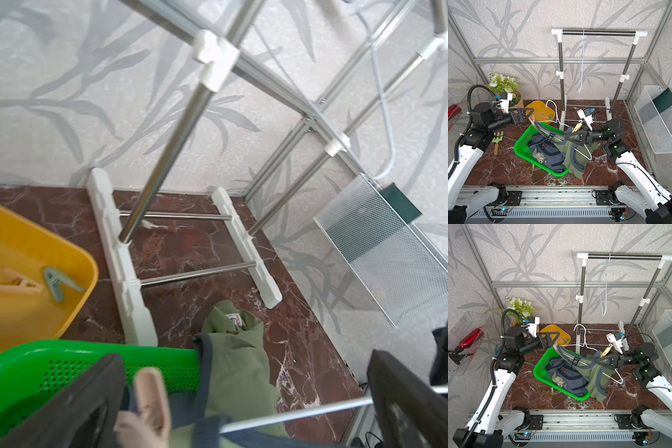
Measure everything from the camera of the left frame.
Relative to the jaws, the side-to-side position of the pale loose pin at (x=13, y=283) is 34.3 cm left.
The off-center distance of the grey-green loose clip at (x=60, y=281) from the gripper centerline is 29.8 cm left.
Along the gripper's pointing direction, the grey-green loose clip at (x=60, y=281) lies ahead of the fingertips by 25.8 cm.
